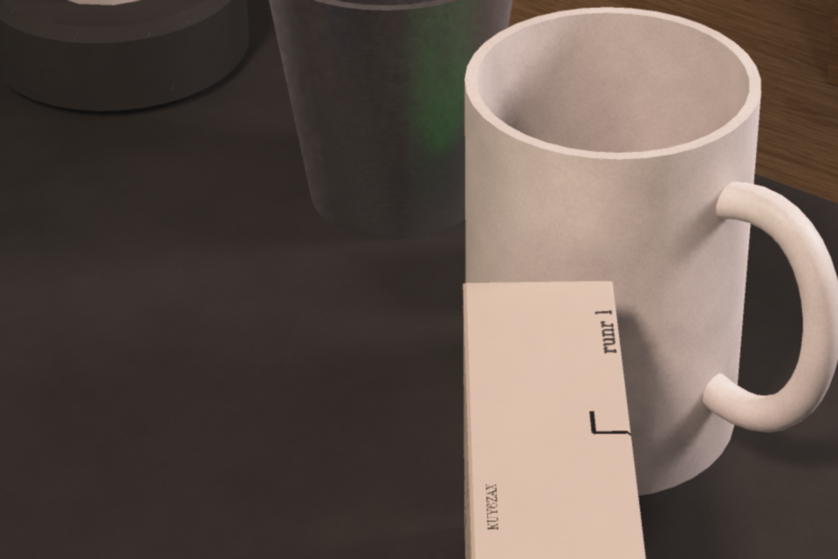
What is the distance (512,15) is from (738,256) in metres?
2.127

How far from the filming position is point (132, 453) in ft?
2.187

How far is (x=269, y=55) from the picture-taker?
0.850 meters

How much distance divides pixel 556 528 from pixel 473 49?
234mm

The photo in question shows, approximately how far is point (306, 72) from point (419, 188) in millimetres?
53

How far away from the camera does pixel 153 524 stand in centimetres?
64.2

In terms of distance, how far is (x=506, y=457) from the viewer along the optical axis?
0.534m

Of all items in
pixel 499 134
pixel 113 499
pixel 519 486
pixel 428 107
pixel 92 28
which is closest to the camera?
pixel 519 486

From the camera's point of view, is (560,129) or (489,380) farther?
(560,129)

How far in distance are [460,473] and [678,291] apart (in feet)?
0.294

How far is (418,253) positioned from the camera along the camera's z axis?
2.446ft

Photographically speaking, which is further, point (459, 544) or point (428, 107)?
point (428, 107)

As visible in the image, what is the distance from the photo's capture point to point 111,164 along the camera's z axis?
79.1 cm

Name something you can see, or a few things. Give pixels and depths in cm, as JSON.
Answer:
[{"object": "mug", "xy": [643, 214], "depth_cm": 59.3}]

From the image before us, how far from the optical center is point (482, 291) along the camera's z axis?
58.7 cm

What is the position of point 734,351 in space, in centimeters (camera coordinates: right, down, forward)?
(8.8, 2.0, 64.6)

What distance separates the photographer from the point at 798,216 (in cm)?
59.1

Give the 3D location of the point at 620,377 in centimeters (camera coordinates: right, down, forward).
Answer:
(4.8, 2.4, 55.8)
